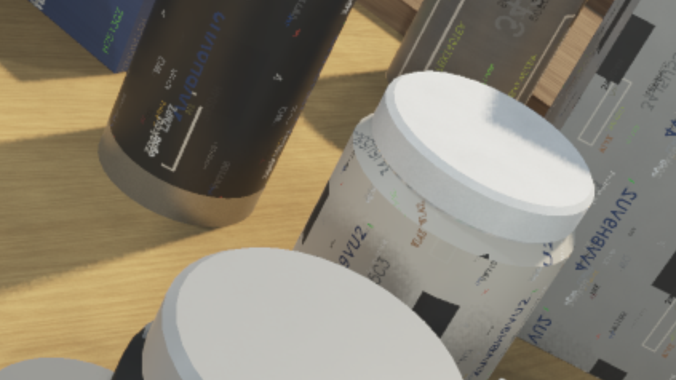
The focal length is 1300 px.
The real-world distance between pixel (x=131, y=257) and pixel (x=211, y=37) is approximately 87 mm.
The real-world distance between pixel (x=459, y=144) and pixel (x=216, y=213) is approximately 146 mm.
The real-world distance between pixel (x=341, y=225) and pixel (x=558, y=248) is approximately 69 mm.
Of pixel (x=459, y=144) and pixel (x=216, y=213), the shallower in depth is pixel (x=459, y=144).
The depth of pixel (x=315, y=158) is 598 mm.
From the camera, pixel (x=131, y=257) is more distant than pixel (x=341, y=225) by 70 mm.
